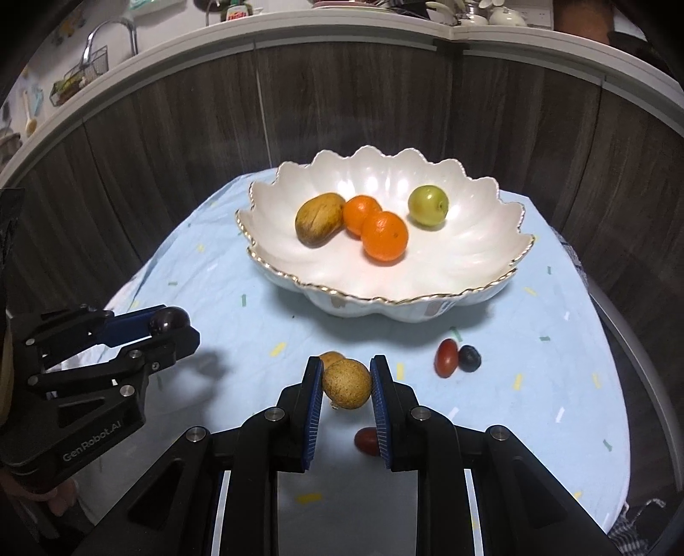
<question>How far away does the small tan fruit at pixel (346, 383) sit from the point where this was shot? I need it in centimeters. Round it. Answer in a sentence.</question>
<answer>The small tan fruit at pixel (346, 383) lies at roughly 10 centimeters from the camera.</answer>
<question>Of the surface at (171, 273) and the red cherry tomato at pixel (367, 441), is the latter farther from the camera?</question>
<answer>Nope.</answer>
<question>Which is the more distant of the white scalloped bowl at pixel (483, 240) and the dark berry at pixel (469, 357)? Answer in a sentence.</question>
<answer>Comparing the dark berry at pixel (469, 357) and the white scalloped bowl at pixel (483, 240), the more distant object is the white scalloped bowl.</answer>
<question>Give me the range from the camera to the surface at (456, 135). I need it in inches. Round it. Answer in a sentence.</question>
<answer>Measured from the camera, the surface at (456, 135) is 21 inches away.</answer>
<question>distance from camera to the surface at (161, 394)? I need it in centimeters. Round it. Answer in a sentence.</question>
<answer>The surface at (161, 394) lies at roughly 17 centimeters from the camera.</answer>
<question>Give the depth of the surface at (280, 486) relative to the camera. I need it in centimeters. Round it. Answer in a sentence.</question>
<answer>The surface at (280, 486) has a depth from the camera of 13 centimeters.</answer>
